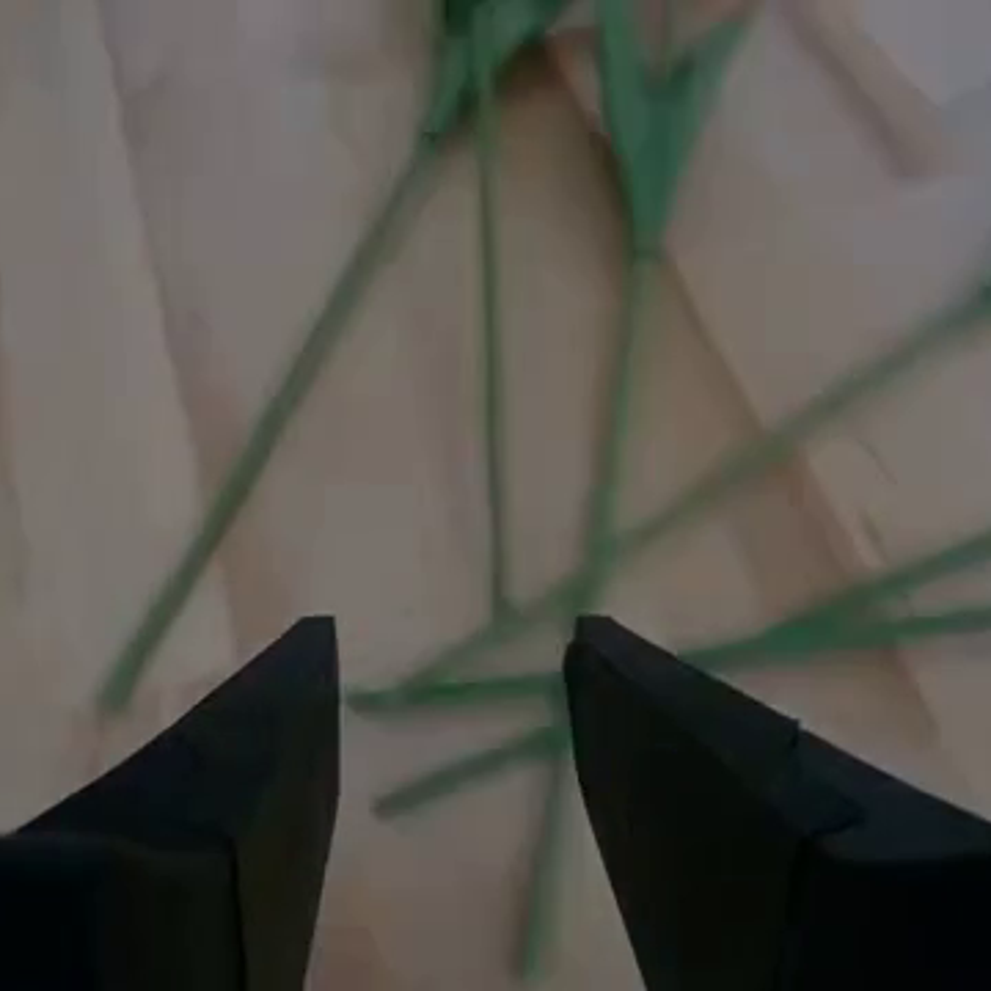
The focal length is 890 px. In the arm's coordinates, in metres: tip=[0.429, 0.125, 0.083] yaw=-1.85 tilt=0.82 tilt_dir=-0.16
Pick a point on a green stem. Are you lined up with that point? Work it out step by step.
Green stem: pixel (419, 166)
Going straight down, the gripper lands at: (480, 768)
Offset right in the image ≈ -0.009 m
Offset up in the image ≈ 0.171 m
Image right, in the arm's axes = (cos(yaw), sin(yaw)) = (cos(-1.85), sin(-1.85)) = (-0.276, -0.961)
Image up, in the arm's axes = (-sin(yaw), cos(yaw)) = (0.961, -0.276)
Move = offset right × image right + offset up × image up = -0.009 × (-0.276, -0.961) + 0.171 × (0.961, -0.276) = (0.167, -0.039) m
New position = tip + move = (0.429, 0.125) + (0.167, -0.039) = (0.596, 0.086) m
Length of the move = √(0.167² + (-0.039)²) = 0.171 m
Lined up (within 0.02 m)? 0.171 ≥ 0.02, so no
